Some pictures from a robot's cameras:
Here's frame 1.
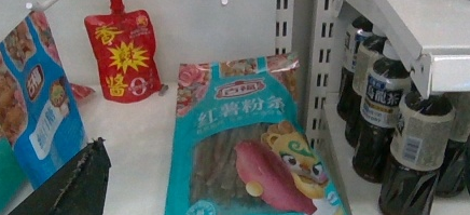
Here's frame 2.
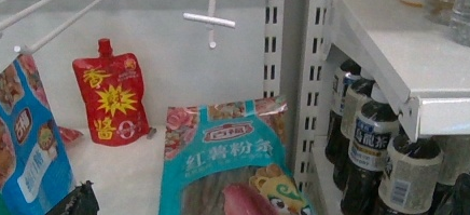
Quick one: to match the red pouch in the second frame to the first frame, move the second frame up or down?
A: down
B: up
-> B
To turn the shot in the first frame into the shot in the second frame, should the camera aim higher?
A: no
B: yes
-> B
